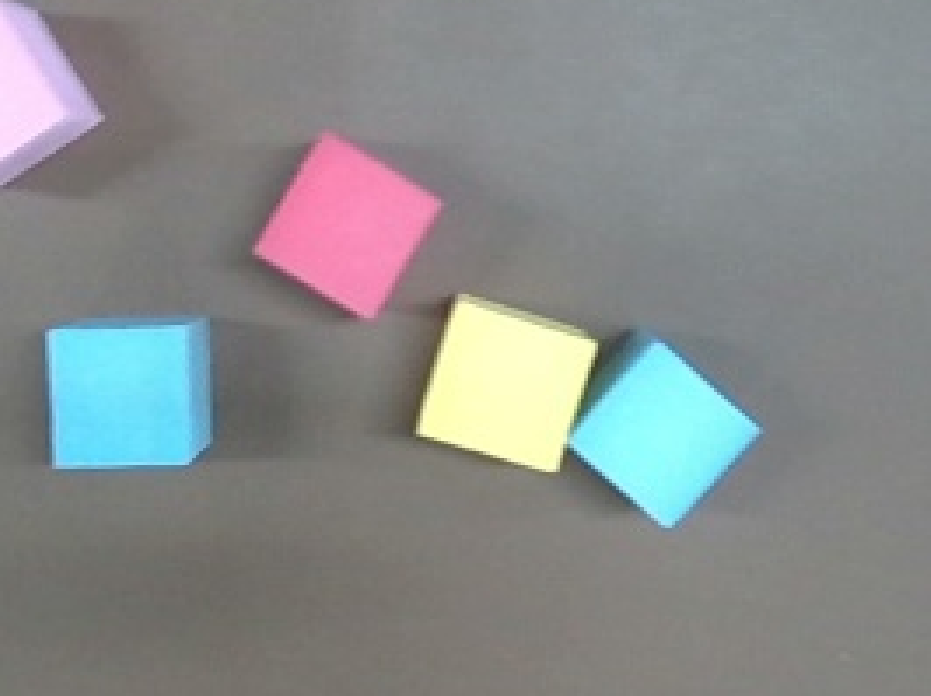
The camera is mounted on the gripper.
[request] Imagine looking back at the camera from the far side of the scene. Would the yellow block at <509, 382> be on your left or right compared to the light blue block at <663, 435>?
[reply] right
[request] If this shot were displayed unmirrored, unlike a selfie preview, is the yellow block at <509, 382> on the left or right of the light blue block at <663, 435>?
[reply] left
